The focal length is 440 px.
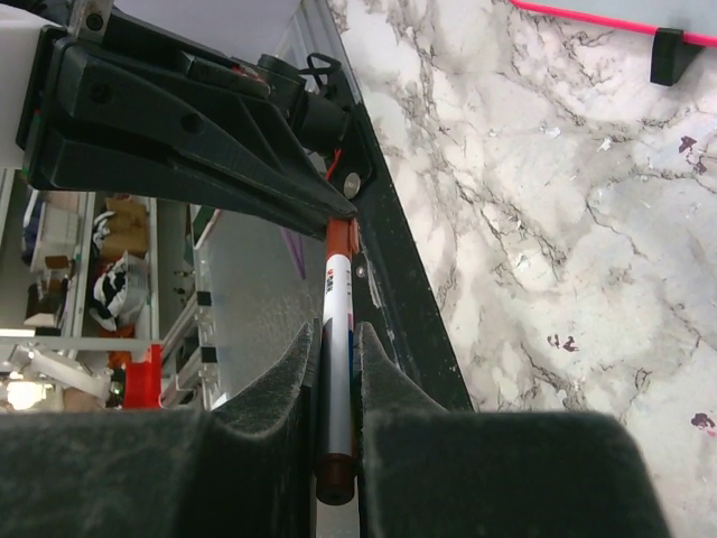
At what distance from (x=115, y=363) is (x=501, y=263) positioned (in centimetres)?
212.9

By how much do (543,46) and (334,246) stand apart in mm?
258

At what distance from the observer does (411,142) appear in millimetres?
438

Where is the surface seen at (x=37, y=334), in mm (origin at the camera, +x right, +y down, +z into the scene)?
(-1493, 286, 1996)

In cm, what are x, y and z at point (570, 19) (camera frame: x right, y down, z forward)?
(15.0, -18.2, 31.2)

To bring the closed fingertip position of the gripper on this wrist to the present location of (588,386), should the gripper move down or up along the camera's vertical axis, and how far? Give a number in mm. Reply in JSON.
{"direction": "down", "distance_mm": 52}

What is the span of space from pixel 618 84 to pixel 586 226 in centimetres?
9.4

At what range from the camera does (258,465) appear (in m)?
0.049

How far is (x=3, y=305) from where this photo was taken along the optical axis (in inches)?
79.29

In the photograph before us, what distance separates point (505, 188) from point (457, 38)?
164 millimetres

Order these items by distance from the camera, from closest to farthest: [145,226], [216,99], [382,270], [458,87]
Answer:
[216,99] < [458,87] < [382,270] < [145,226]

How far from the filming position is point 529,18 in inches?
13.43

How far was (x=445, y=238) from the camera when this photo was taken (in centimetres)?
38.7

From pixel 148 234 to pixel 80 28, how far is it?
2373 mm

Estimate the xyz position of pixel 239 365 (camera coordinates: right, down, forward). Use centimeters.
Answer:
(-19.9, 15.2, 71.1)

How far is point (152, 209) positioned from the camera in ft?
7.844

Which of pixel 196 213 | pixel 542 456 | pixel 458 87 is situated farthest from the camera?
pixel 196 213

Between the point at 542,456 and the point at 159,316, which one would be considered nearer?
the point at 542,456

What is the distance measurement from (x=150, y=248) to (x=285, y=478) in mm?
2452

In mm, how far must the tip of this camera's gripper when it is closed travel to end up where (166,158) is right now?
107

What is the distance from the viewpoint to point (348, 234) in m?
0.205

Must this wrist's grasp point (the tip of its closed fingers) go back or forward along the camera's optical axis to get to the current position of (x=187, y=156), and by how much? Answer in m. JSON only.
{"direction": "forward", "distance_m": 0.032}

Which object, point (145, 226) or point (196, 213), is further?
point (145, 226)

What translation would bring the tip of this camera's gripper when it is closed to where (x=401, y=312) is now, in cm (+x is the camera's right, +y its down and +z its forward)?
(4.4, 1.9, 27.2)

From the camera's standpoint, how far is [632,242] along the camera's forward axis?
0.866 feet

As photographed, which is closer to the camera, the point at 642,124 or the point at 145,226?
the point at 642,124

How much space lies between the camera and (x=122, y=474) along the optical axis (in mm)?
32
